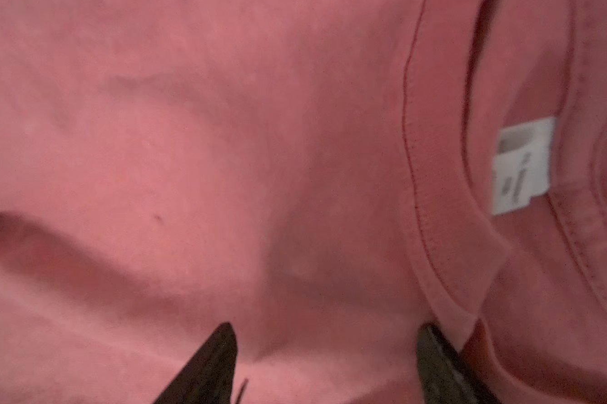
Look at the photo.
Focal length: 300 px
Which direction, right or left, would you tug the collar to get it farther from the middle of the image?
=> right
I want a half-size crop that includes the collar. Which half do I discard, left or right?
=> left
